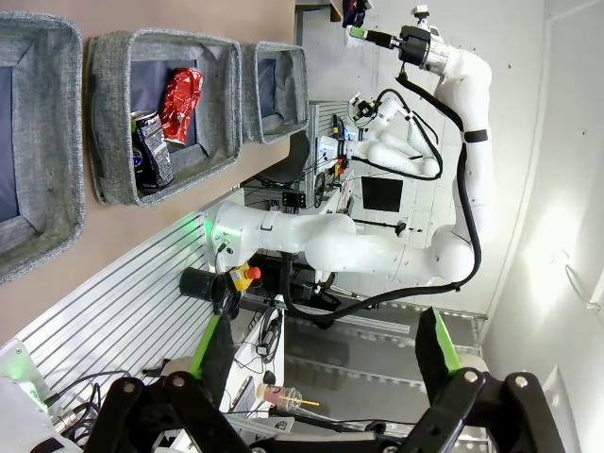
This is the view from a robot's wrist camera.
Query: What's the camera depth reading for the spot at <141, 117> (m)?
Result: 0.401 meters
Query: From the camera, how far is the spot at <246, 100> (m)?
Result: 0.652 meters
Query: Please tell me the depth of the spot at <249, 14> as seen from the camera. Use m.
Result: 0.670 meters
